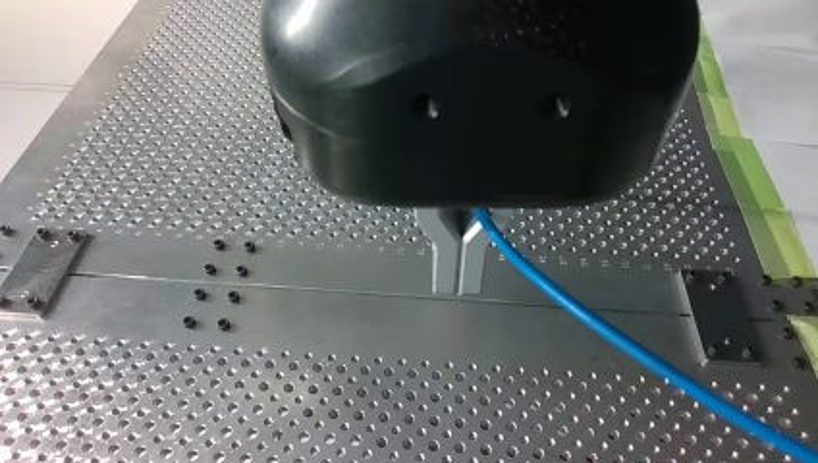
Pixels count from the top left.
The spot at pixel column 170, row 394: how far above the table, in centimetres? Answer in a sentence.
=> The spot at pixel column 170, row 394 is 0.0 centimetres above the table.
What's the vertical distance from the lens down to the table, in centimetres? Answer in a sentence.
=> The lens's height over the table is 43.9 centimetres.
